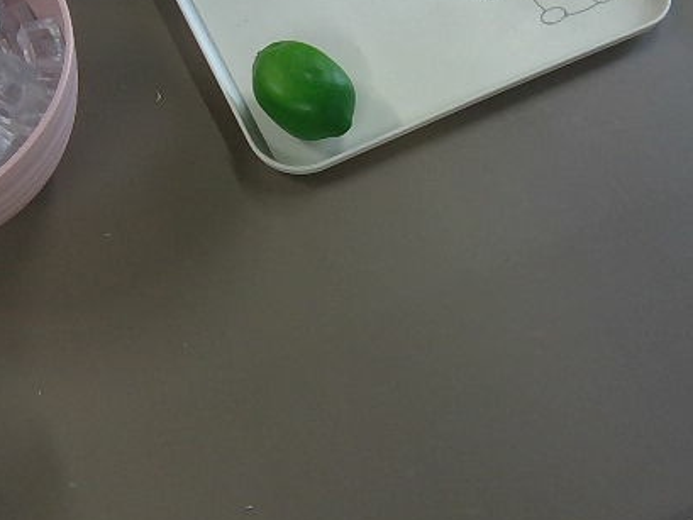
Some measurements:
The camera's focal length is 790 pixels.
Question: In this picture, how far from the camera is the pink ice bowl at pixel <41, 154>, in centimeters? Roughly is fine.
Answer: 40 centimeters.

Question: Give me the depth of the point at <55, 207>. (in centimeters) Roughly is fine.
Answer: 47 centimeters.

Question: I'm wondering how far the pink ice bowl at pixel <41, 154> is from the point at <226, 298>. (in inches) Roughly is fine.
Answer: 5 inches.

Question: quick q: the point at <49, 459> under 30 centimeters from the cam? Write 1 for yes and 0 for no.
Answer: 0

